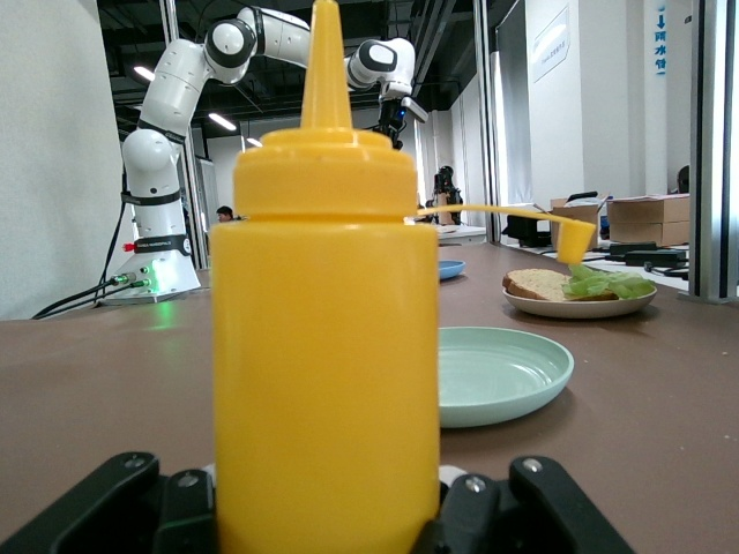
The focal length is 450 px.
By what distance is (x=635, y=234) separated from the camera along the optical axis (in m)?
1.398

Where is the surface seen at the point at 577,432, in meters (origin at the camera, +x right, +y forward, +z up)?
(0.135, 0.292, -0.101)

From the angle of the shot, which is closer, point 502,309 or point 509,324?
point 509,324

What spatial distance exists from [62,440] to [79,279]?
1130mm

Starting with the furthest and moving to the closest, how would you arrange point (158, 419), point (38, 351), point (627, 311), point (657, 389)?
point (38, 351) > point (627, 311) > point (158, 419) > point (657, 389)

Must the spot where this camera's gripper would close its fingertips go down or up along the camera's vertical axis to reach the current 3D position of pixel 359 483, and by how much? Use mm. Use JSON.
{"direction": "up", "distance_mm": 23}

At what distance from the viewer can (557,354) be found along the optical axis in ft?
1.246

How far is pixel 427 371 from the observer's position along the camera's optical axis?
8.9 cm

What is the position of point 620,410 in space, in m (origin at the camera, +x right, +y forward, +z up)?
(0.178, 0.318, -0.094)

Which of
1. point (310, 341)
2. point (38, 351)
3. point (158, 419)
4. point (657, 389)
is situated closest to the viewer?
point (310, 341)

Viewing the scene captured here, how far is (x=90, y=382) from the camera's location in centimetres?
48.3

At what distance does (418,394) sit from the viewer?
3.39 inches

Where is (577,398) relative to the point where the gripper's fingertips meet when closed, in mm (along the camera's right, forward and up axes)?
(170, 179, -33)

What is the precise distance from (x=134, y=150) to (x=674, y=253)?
1.171 metres

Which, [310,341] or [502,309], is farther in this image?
[502,309]

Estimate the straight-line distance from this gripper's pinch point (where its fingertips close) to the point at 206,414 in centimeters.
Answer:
25.3

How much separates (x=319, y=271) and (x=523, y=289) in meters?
0.596

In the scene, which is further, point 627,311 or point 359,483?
point 627,311

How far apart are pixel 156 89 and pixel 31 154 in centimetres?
45.9

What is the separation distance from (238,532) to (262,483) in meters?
0.017

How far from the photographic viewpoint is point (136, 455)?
101 mm

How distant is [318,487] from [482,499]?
40mm

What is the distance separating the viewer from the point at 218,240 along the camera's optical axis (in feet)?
0.271

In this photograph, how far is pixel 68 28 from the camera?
1.355 metres

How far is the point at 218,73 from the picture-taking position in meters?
1.004

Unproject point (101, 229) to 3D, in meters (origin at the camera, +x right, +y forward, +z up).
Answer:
(-0.870, 1.422, 0.161)

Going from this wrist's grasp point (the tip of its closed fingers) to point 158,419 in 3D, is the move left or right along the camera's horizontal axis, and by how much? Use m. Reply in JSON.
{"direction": "left", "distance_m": 0.168}
